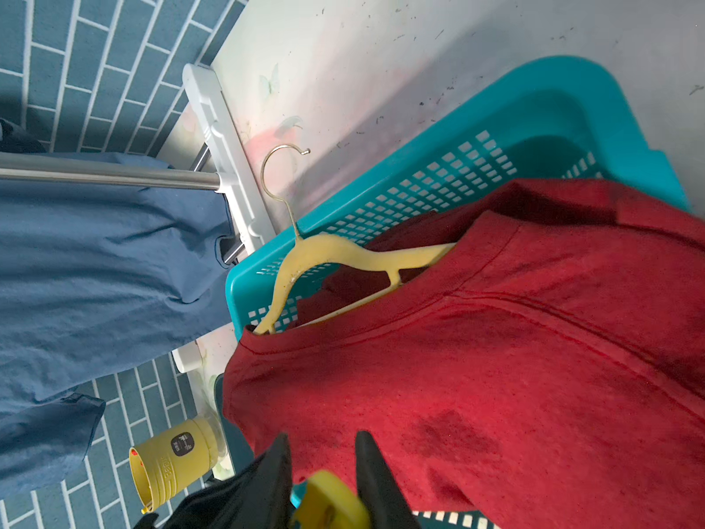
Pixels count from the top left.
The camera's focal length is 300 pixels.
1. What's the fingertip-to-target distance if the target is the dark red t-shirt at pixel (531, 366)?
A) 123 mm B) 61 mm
A
